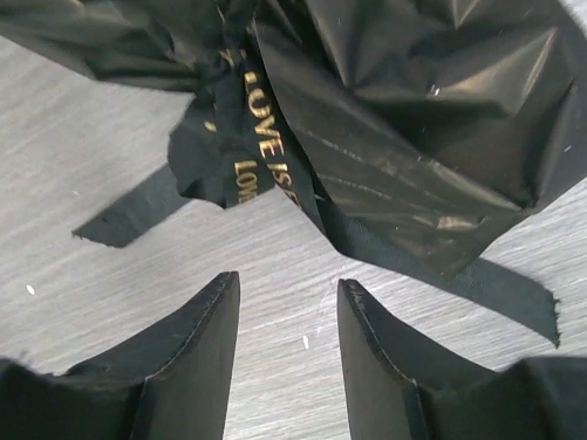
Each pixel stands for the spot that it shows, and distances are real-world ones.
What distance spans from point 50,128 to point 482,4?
23.0 centimetres

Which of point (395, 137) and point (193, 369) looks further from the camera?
point (395, 137)

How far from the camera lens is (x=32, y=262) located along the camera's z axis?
0.963 feet

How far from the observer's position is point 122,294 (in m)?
0.288

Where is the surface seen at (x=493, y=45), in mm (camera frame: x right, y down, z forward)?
(72, -63, 166)

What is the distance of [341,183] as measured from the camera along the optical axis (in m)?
0.183

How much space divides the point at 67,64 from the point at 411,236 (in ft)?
0.573

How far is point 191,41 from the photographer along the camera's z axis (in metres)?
0.188

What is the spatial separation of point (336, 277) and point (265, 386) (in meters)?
0.090

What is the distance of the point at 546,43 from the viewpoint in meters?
0.159

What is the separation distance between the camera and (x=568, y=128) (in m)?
0.160

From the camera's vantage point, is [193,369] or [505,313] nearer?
[193,369]

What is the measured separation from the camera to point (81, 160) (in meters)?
0.265

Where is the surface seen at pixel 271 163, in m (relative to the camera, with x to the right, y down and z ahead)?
(-0.009, -0.024, 0.194)

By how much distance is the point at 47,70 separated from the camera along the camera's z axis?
0.253 meters

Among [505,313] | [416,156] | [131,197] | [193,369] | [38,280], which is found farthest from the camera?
[38,280]

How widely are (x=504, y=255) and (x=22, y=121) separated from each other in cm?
27.8

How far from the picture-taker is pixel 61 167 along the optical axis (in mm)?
269

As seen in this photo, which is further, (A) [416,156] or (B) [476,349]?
(B) [476,349]

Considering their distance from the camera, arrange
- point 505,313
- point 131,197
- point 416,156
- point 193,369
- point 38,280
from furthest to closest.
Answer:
point 38,280 > point 131,197 > point 505,313 > point 416,156 > point 193,369

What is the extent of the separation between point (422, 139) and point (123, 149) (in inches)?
6.56

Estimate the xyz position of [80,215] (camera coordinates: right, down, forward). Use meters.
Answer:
(-0.129, -0.002, 0.276)

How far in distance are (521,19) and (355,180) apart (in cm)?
8.2
